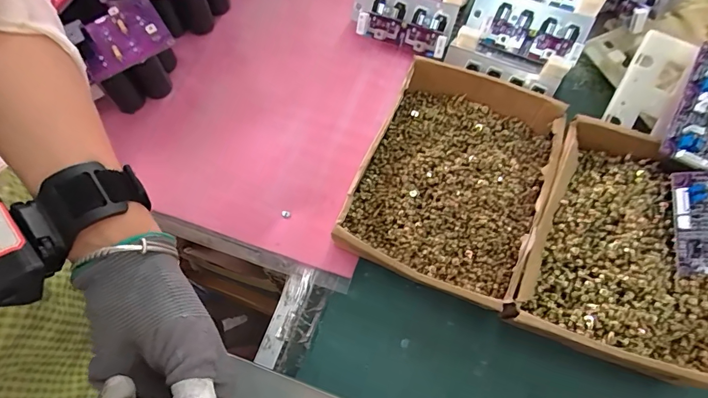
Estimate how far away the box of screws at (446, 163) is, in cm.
41.8
